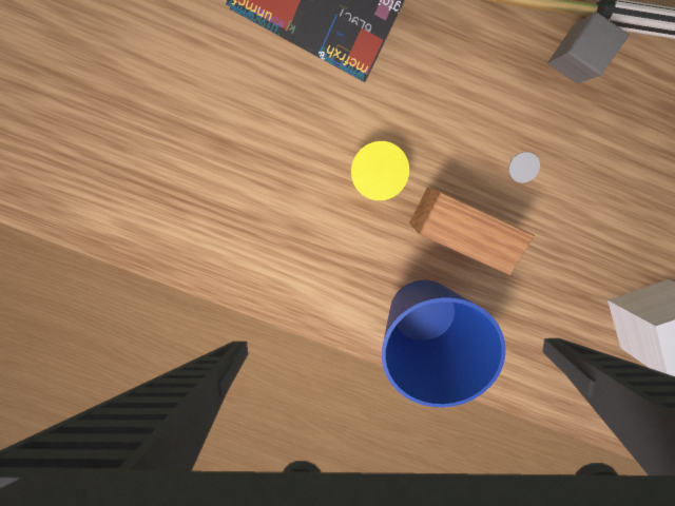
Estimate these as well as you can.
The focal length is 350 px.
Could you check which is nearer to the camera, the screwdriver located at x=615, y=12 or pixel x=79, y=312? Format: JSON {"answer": "screwdriver located at x=615, y=12"}
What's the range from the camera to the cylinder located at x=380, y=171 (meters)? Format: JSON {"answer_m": 0.285}
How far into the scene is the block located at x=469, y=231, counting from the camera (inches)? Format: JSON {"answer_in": 10.2}
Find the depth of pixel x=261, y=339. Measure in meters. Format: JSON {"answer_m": 1.283}
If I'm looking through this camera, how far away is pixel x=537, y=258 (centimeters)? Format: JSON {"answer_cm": 31.7}
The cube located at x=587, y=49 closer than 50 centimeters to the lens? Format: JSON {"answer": true}
